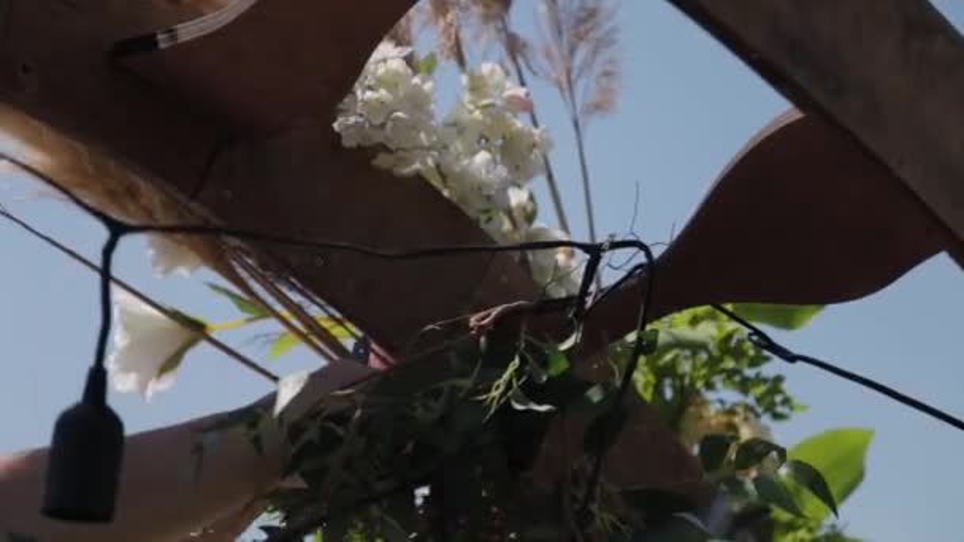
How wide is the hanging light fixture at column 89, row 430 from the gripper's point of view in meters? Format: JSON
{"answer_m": 0.04}

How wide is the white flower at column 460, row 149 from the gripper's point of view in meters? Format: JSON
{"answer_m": 0.10}

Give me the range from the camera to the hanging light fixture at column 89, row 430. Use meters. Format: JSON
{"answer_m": 1.61}

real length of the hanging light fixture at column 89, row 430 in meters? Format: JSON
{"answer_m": 0.17}

